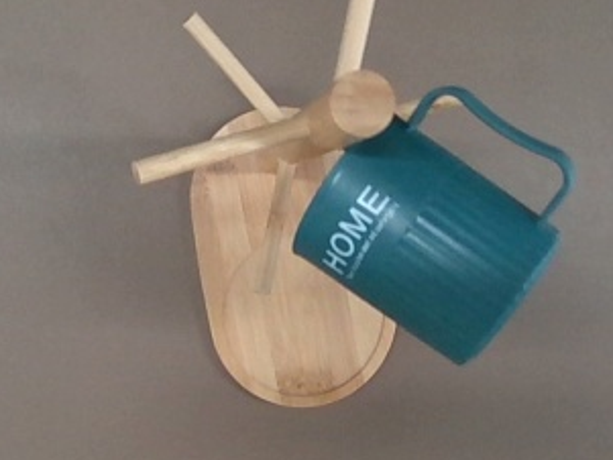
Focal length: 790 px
**Question:** Report the point-to-point distance between the surface at <133, 420> and the surface at <196, 121>.
**Answer:** 22.3cm

**Question:** The surface at <212, 110> and the surface at <463, 312>: which of them is farther from the lens?
**Answer:** the surface at <212, 110>

**Question:** Report the point-to-point distance between the surface at <212, 110> and the surface at <463, 312>.
**Answer:** 29.2cm

**Question:** Give me the depth of the surface at <510, 375>.
**Answer:** 61.4cm

